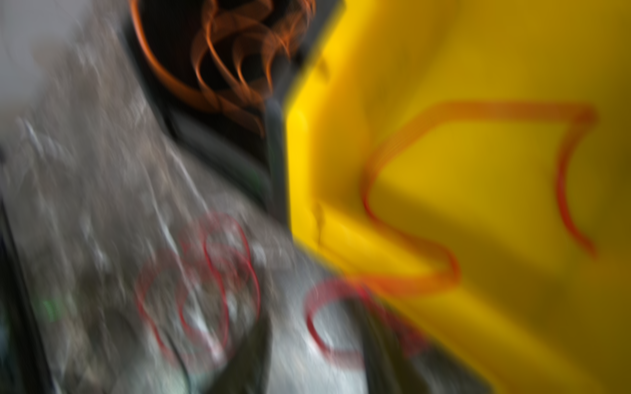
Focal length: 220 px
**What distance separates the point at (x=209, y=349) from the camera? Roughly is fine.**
0.15 m

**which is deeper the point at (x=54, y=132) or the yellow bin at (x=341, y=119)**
the point at (x=54, y=132)

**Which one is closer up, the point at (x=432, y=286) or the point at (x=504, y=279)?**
the point at (x=432, y=286)

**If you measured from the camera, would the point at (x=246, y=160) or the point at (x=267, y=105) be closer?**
the point at (x=267, y=105)

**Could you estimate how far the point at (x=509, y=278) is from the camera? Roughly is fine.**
0.10 m

